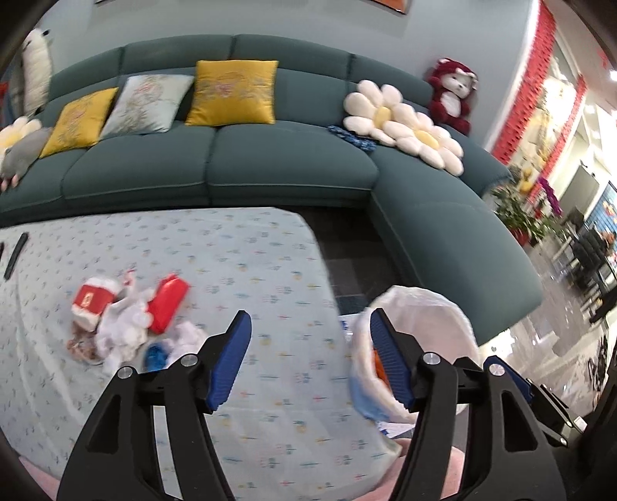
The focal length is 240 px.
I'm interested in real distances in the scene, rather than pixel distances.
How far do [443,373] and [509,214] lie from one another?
1923mm

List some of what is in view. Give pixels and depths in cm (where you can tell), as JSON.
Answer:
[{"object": "red plush bear", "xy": [451, 92], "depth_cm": 127.0}, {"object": "blue scrap", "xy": [155, 356], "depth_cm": 24.9}, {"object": "red packet", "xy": [168, 303], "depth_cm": 30.2}, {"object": "red-and-white paper cup", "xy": [94, 303]}, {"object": "teal sectional sofa", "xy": [289, 162], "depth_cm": 85.6}, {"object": "patterned tablecloth", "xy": [238, 277], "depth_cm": 39.4}]

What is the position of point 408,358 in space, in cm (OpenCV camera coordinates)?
(4.0, 4.3, 8.2)

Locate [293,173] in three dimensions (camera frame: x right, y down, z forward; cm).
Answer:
(-6.1, -29.2, 86.3)

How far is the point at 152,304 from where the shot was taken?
0.910 feet

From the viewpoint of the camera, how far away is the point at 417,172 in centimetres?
98.1

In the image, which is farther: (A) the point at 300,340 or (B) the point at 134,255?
(B) the point at 134,255

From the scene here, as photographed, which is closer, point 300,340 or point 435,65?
point 300,340

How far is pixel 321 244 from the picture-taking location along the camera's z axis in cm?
113.8

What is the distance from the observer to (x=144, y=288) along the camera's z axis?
1.085ft

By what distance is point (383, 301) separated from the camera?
1.268 feet

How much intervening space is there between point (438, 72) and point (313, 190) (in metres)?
1.50

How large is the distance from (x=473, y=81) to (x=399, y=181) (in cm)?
137.1

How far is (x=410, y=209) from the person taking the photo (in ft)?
2.63

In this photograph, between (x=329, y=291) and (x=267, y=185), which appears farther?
(x=267, y=185)

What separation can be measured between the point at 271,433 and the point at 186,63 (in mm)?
1567

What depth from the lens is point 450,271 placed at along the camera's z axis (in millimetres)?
616

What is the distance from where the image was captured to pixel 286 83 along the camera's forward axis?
1083 millimetres
